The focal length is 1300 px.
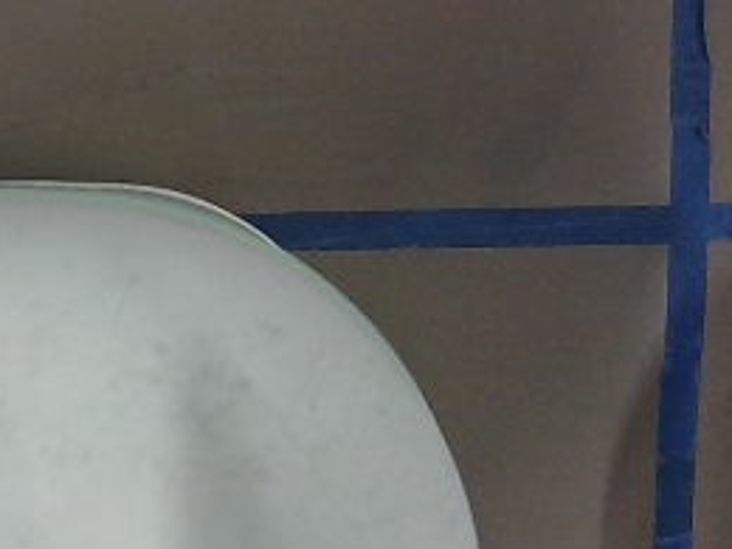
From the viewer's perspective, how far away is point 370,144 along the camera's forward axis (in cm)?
34.0

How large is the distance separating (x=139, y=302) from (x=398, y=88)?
0.620 ft

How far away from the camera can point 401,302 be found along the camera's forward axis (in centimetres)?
34.6

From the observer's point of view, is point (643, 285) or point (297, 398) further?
point (643, 285)

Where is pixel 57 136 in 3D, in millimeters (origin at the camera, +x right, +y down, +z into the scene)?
(-79, -36, 330)

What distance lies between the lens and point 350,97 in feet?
1.11

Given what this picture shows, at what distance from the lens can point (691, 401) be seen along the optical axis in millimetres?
358

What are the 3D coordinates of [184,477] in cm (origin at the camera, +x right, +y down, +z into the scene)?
(-2.2, 2.5, 15.9)

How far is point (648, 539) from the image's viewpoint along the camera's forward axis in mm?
361

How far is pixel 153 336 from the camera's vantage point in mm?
160

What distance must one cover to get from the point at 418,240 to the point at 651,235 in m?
0.06

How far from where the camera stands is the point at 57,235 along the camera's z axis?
0.16 meters

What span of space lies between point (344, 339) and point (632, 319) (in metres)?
0.20

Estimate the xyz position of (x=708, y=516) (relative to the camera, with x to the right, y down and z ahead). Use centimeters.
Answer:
(9.1, 6.5, 36.3)

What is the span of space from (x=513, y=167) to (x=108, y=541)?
0.686 ft

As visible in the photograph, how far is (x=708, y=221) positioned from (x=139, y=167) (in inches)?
5.82

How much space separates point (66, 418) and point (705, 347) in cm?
23.6

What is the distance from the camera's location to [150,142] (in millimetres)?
333

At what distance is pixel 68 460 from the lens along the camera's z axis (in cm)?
15.6

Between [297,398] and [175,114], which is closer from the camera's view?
[297,398]
